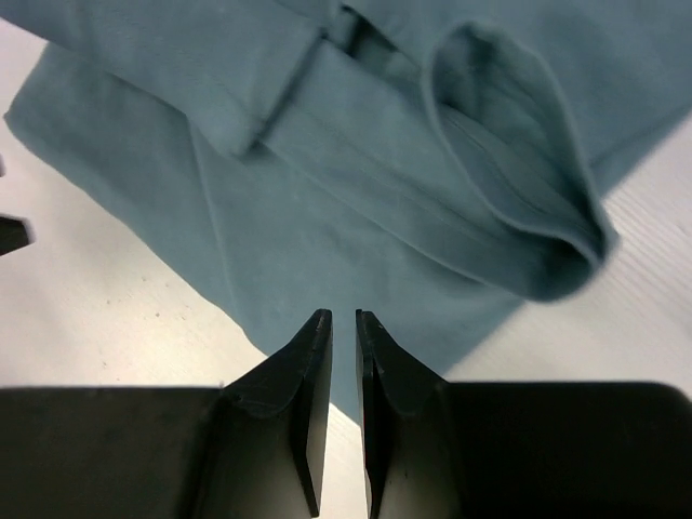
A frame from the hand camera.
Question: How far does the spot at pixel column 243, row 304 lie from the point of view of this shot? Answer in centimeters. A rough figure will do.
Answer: 26 centimeters

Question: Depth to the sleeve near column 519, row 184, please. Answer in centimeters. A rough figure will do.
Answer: 17 centimeters

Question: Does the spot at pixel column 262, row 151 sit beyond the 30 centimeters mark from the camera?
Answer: No

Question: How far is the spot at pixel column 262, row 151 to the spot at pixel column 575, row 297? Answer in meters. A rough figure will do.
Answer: 0.17 meters

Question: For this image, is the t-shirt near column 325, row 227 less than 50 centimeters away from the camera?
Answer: Yes

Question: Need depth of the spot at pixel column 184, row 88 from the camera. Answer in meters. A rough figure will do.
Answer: 0.19 meters

